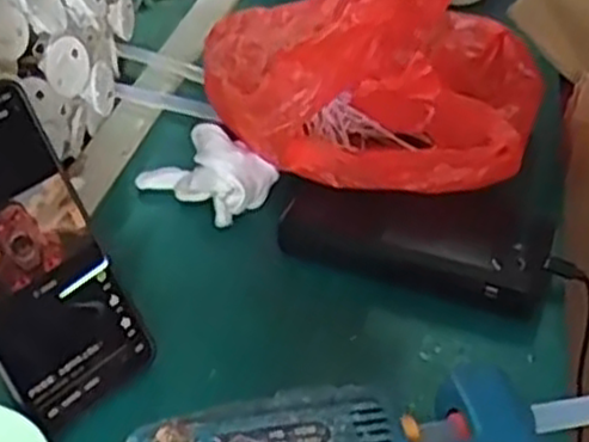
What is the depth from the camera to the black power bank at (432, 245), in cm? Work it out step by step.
Edge pixels: (284, 188), (550, 251)
True size parallel to the image plane ≈ 16.5 cm
Apparent size = √((550 − 284)² + (251 − 188)²) = 273 px
Focal length ≈ 870 px
Depth = focal length × true size / apparent size = 870 × 16.5 / 273 = 52.6 cm
